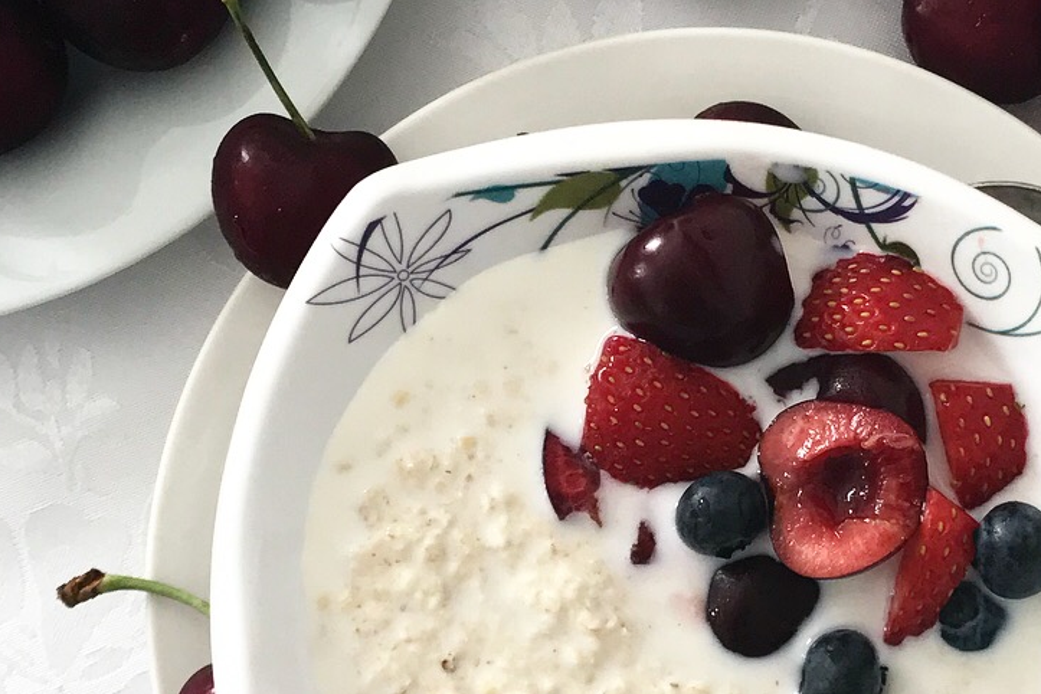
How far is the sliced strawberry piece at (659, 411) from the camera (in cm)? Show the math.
Opposite edges: (582, 428), (760, 428)
Real size ~ 2.4 cm
Apparent size = 760 - 582 = 178 px
Focal length ~ 1840 px
Distance from the camera = focal length * real size / apparent size = 1840 * 2.4 / 178 = 24.8 cm
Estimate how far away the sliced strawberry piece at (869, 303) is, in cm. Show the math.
Opposite edges: (801, 310), (964, 311)
Real size ~ 2.2 cm
Apparent size = sqrt((964 - 801)**2 + (311 - 310)**2) = 163 px
Distance from the camera = focal length * real size / apparent size = 1840 * 2.2 / 163 = 24.8 cm
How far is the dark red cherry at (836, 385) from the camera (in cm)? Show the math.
Opposite edges: (766, 379), (927, 427)
Real size ~ 2.3 cm
Apparent size = sqrt((927 - 766)**2 + (427 - 379)**2) = 168 px
Distance from the camera = focal length * real size / apparent size = 1840 * 2.3 / 168 = 25.2 cm
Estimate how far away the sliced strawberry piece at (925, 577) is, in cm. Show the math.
Opposite edges: (953, 501), (890, 646)
Real size ~ 2.1 cm
Apparent size = sqrt((953 - 890)**2 + (646 - 501)**2) = 158 px
Distance from the camera = focal length * real size / apparent size = 1840 * 2.1 / 158 = 24.5 cm
